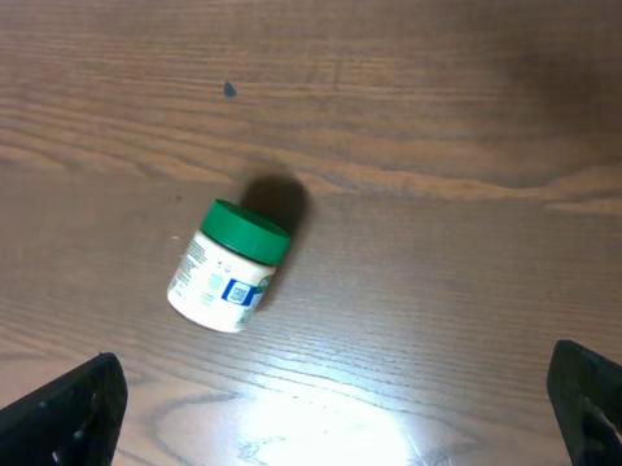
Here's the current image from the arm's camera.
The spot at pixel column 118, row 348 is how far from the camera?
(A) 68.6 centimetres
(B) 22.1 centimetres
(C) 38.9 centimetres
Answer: (C) 38.9 centimetres
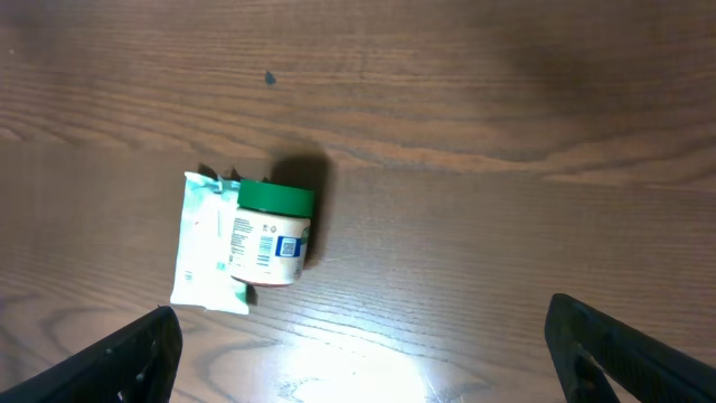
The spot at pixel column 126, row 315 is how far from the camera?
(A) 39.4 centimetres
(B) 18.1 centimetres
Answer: (A) 39.4 centimetres
